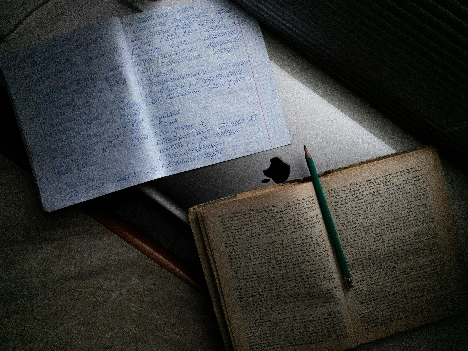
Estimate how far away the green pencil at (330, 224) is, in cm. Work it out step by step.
Opposite edges: (303, 145), (350, 287)
True size across the view ≈ 22.1 cm
Size in the image = √((350 - 303)² + (287 - 145)²) = 150 px
Focal length ≈ 290 px
Depth = focal length × true size / size in the image = 290 × 22.1 / 150 = 42.7 cm
